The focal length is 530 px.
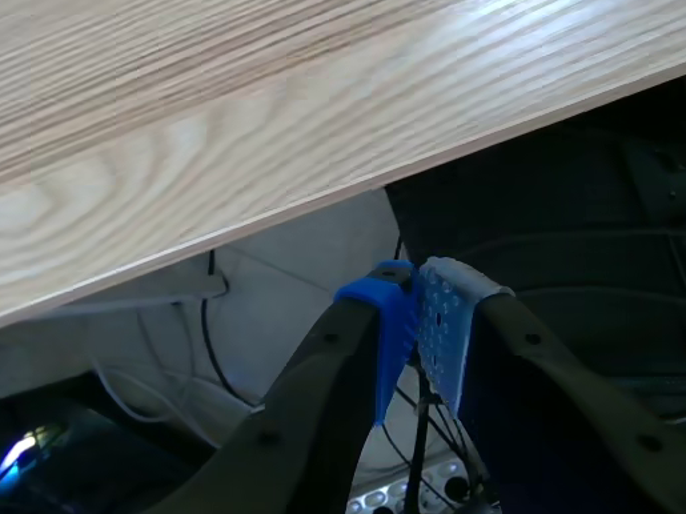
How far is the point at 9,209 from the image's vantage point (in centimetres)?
15.9

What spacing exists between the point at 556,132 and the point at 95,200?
0.30 m

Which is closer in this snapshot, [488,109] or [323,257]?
[488,109]

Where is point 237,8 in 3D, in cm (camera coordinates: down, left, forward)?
(-7.0, 2.9, 14.8)

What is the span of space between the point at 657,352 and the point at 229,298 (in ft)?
2.29

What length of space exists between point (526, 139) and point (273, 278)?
0.60 meters

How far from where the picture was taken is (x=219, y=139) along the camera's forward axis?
14.9cm

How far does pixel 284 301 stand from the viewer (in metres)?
0.89

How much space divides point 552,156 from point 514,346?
0.988 ft

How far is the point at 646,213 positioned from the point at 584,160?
0.178 feet

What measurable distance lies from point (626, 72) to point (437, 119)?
5.0cm

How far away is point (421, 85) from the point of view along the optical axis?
0.458 feet

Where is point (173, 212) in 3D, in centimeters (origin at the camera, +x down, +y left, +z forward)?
(-1.3, 4.8, 15.1)

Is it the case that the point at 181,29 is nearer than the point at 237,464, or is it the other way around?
the point at 237,464

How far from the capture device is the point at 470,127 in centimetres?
13.7

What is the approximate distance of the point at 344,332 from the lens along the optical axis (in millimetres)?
93

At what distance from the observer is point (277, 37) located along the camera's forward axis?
5.76 inches

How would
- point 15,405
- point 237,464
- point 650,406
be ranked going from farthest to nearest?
1. point 15,405
2. point 650,406
3. point 237,464

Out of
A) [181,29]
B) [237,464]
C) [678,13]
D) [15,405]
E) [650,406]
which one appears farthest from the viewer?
[15,405]

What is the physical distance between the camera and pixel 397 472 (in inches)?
33.15

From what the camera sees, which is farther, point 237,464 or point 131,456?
point 131,456

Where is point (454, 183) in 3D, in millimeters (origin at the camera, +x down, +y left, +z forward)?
(-52, -78, 363)

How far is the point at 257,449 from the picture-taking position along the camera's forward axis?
66mm
